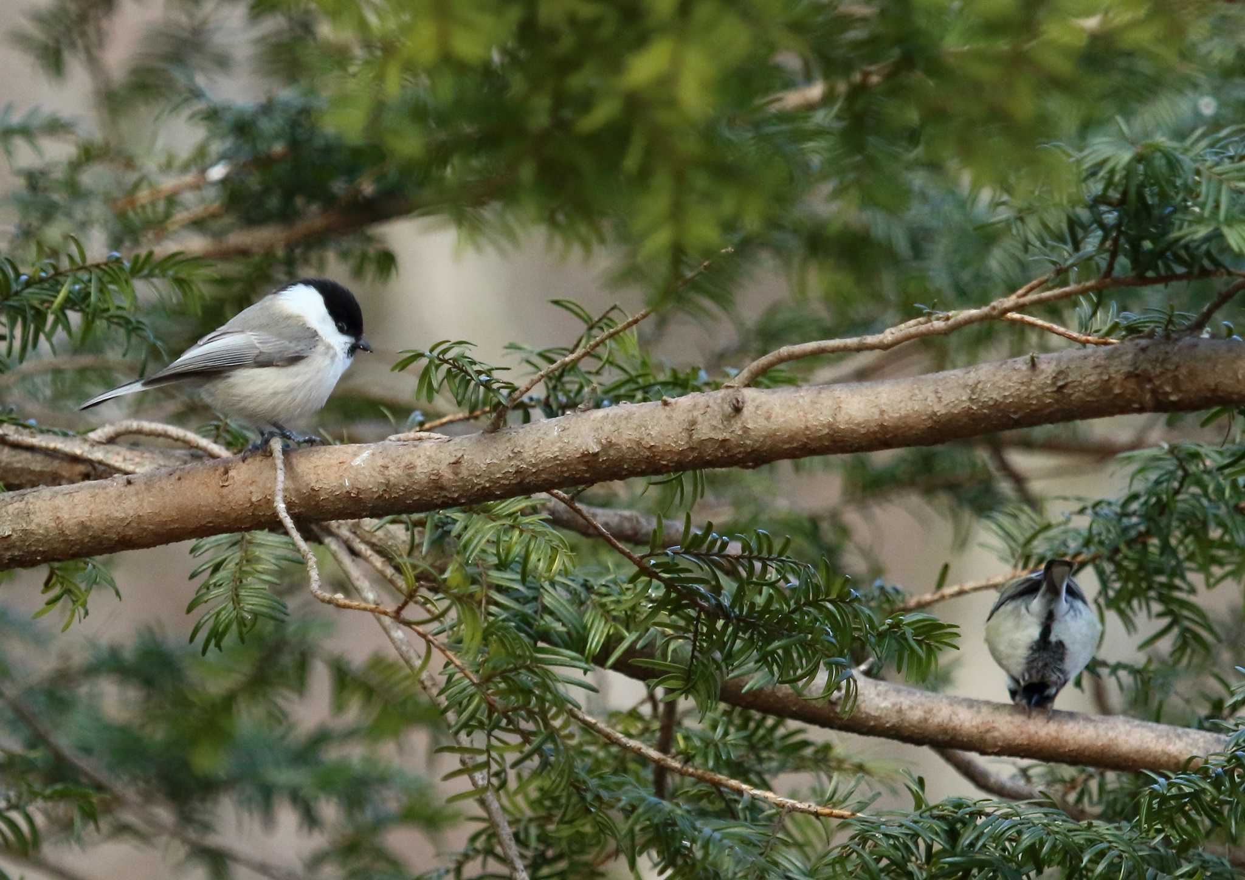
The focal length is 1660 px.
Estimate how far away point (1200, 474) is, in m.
0.665
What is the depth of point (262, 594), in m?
0.606
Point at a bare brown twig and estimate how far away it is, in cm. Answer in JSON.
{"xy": [954, 321], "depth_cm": 54.8}
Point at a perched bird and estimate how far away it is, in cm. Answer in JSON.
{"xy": [270, 357], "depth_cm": 74.3}
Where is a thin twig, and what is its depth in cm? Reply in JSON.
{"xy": [705, 774], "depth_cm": 57.9}
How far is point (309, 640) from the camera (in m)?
0.861
